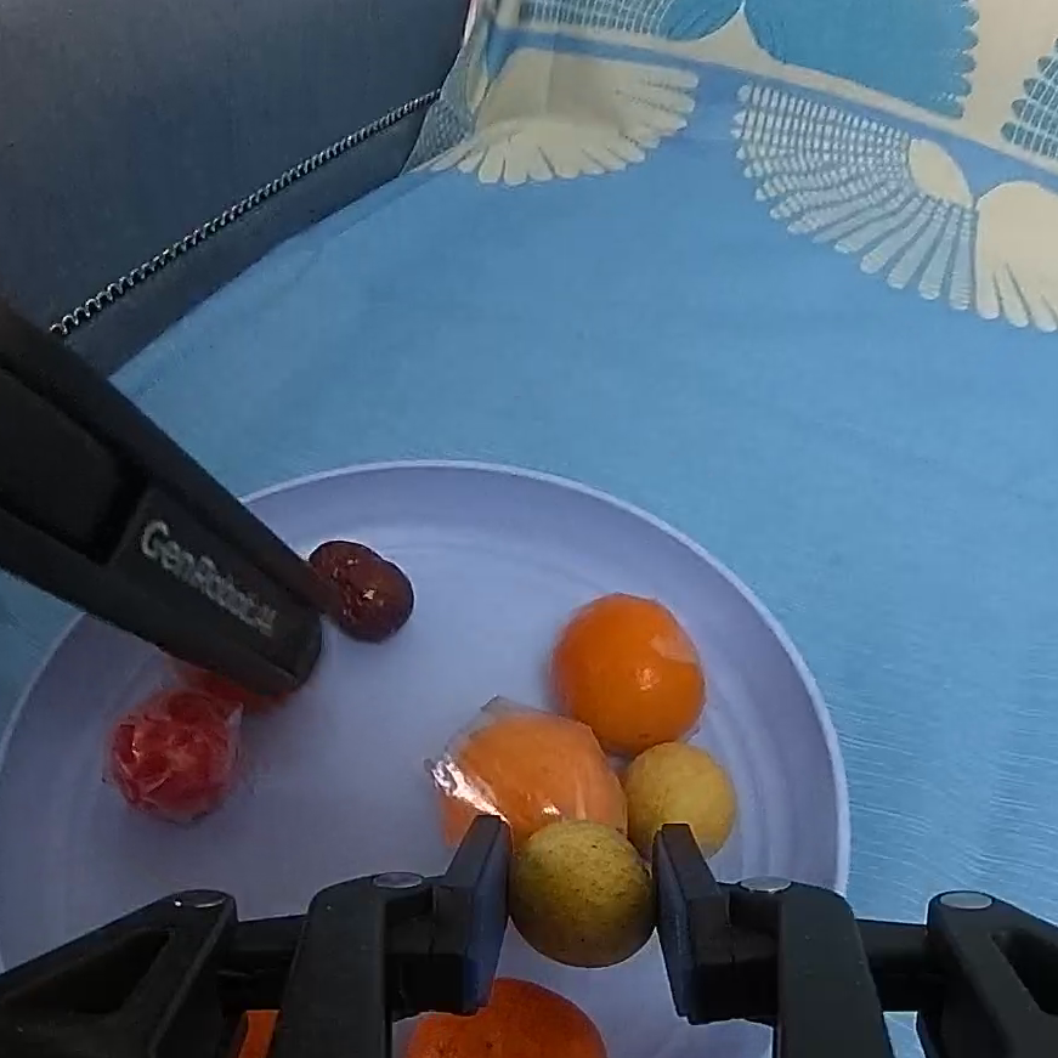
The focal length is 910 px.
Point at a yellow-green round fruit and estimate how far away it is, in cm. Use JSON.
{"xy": [581, 887], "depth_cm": 12.7}
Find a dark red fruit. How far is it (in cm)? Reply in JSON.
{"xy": [372, 590], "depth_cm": 23.2}
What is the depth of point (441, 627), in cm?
23.9
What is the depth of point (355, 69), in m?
0.384
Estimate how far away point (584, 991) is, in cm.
18.1
